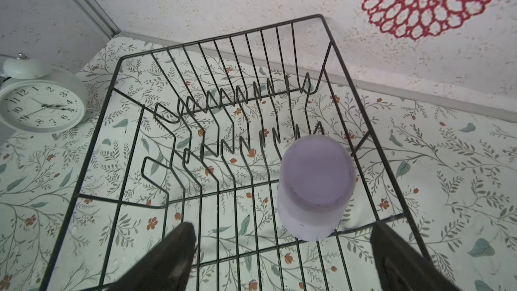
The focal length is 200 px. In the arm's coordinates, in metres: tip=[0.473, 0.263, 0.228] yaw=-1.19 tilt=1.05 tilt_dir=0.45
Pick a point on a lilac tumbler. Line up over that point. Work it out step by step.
Lilac tumbler: at (316, 184)
Going straight down, the gripper lands at: (301, 251)
Gap right in the image: about 0.020 m
Gap up in the image: about 0.037 m
Image right, in the arm's axes = (cos(yaw), sin(yaw)) = (cos(-1.19), sin(-1.19)) = (0.372, -0.928)
Image up, in the arm's axes = (-sin(yaw), cos(yaw)) = (0.928, 0.372)
Move = gap right * image right + gap up * image up = 0.020 * (0.372, -0.928) + 0.037 * (0.928, 0.372) = (0.042, -0.005) m
New position = tip + move = (0.473, 0.263) + (0.042, -0.005) = (0.515, 0.258) m
Length of the move = sqrt(0.042^2 + (-0.005)^2) = 0.042 m
Already lined up (within 0.02 m)? 0.042 >= 0.02, so no
